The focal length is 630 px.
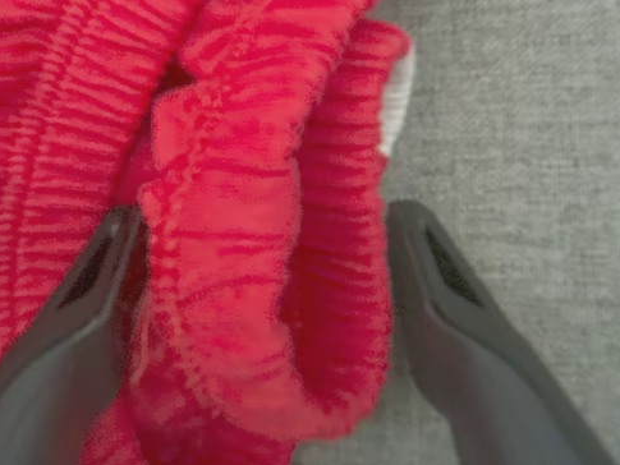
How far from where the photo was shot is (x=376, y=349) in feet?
0.308

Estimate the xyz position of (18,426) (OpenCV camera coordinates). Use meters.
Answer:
(-0.032, 0.021, 0.068)

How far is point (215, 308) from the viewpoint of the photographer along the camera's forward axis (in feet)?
0.263

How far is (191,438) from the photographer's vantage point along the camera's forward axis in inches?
3.92

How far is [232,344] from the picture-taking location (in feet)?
0.260

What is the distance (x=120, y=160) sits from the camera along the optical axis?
3.83 inches

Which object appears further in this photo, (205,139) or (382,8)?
(382,8)

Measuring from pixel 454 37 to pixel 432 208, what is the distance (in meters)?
0.029

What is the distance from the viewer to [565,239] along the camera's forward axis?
3.78 inches

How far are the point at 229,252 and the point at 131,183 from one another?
29 mm

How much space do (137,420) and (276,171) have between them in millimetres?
46

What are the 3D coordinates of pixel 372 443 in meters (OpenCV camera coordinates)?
(0.009, 0.031, 0.097)

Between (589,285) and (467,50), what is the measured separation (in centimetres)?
4.0

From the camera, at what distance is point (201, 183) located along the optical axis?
0.082m

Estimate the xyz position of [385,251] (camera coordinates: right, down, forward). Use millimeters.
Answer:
(11, 3, 97)

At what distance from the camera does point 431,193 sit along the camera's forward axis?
0.327 ft

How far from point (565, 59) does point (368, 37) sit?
0.031m

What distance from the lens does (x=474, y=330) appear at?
0.082m

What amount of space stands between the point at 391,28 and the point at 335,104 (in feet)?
0.047
